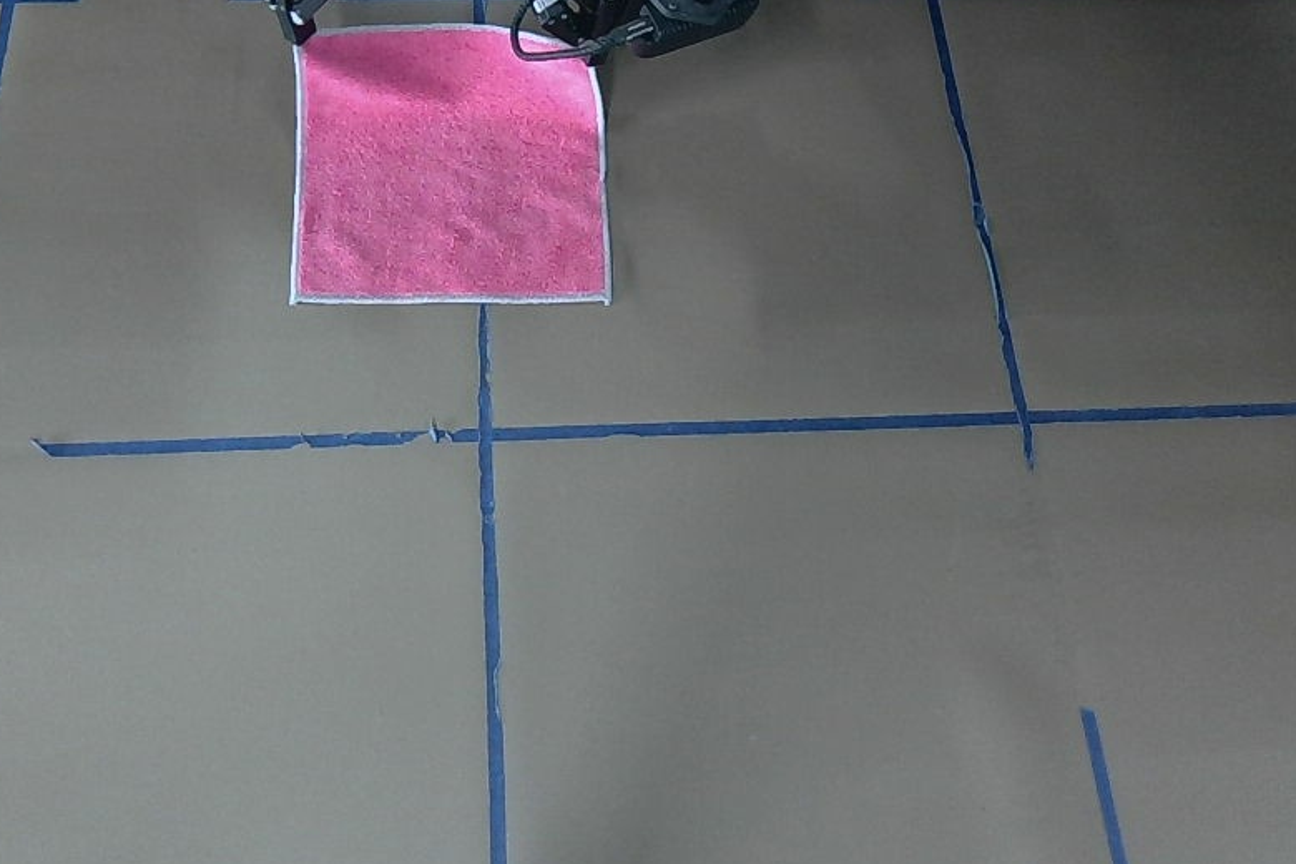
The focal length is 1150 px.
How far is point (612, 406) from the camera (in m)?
0.85
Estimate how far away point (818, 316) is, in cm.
88.5
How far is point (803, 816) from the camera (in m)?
0.74
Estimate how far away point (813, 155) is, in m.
0.94
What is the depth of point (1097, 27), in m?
1.01
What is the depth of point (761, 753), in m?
0.75
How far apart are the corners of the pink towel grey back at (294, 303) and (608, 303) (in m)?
0.24
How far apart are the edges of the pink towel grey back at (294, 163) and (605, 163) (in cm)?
24.9
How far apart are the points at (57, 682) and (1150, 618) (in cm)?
74.3
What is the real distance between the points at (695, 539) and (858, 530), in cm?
11.7
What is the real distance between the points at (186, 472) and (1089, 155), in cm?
76.3
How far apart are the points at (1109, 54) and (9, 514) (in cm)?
95.8
